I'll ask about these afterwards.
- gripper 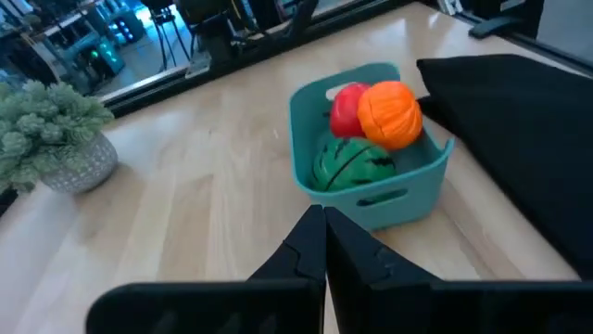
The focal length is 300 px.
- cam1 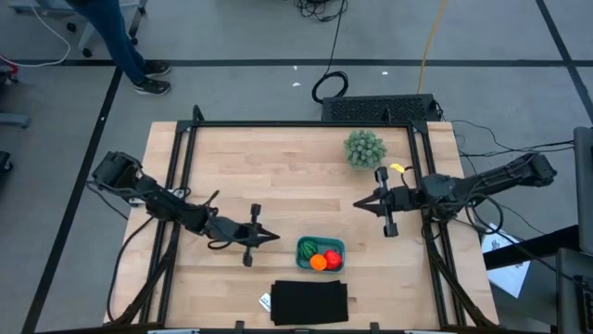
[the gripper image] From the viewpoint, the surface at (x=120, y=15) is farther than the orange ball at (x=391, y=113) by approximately 422.5 cm.
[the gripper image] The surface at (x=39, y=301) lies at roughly 28.5 cm from the camera.
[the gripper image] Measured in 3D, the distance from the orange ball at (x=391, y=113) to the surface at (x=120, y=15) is 552.4 cm.
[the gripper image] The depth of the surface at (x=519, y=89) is 25.3 cm.
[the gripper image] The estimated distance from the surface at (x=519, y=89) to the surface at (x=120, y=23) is 549.1 cm.
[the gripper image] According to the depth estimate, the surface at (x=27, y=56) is 341.6 cm from the camera.
